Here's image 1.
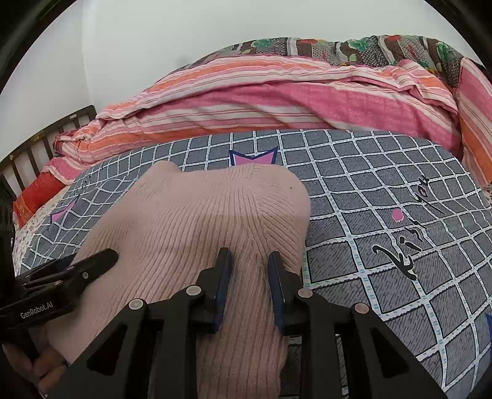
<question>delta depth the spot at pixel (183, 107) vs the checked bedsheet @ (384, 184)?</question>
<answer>Roughly 17.6 centimeters farther from the camera.</answer>
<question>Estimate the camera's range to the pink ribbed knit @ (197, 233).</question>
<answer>That's 13.6 centimeters.</answer>
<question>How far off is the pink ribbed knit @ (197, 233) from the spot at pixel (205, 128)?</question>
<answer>33.2 centimeters</answer>
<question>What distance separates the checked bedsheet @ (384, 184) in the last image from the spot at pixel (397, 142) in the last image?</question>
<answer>Just about 12.4 centimeters.</answer>
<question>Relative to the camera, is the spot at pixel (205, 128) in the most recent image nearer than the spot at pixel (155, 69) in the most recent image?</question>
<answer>yes</answer>
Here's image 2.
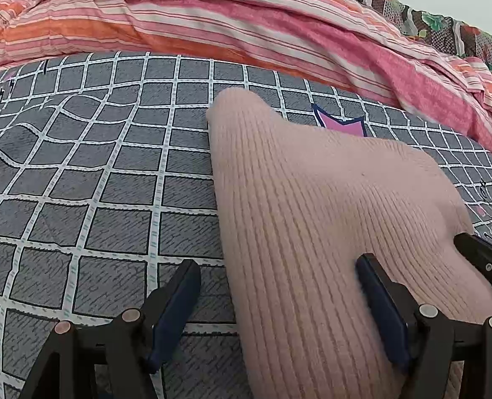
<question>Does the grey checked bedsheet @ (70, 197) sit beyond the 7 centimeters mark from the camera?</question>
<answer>yes</answer>
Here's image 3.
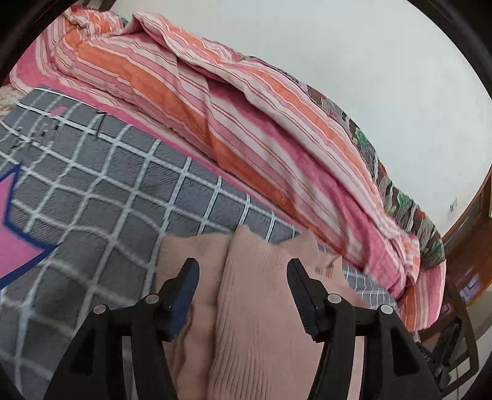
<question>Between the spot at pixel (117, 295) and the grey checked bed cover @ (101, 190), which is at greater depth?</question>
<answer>My answer is the grey checked bed cover @ (101, 190).</answer>
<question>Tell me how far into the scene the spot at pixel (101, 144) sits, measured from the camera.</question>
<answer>Depth: 14.8 centimeters.</answer>
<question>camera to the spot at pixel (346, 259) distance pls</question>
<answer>I'd estimate 37.3 centimeters.</answer>
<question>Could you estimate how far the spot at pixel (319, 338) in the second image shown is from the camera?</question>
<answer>Depth: 7.8 centimeters.</answer>
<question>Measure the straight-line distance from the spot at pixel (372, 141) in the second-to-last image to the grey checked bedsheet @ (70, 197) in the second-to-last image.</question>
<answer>My estimate is 25.3 centimeters.</answer>
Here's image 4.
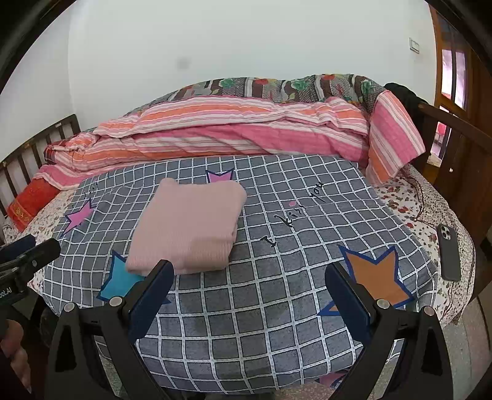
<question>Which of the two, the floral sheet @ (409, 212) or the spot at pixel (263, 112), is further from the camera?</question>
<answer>I think the spot at pixel (263, 112).</answer>
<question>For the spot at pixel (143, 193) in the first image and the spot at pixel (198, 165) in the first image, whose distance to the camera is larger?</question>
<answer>Farther: the spot at pixel (198, 165) in the first image</answer>
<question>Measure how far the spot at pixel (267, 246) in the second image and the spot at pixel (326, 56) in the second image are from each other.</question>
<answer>About 35.3 centimeters.</answer>
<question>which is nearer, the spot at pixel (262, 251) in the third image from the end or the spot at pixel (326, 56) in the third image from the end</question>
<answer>The closer one is the spot at pixel (262, 251) in the third image from the end.</answer>
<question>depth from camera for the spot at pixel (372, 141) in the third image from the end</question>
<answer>It's 21.9 centimeters away.</answer>
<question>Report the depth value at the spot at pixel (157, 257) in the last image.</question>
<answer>Roughly 25.6 centimeters.</answer>
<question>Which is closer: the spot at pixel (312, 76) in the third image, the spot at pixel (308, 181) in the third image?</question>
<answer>The spot at pixel (308, 181) in the third image is nearer.</answer>
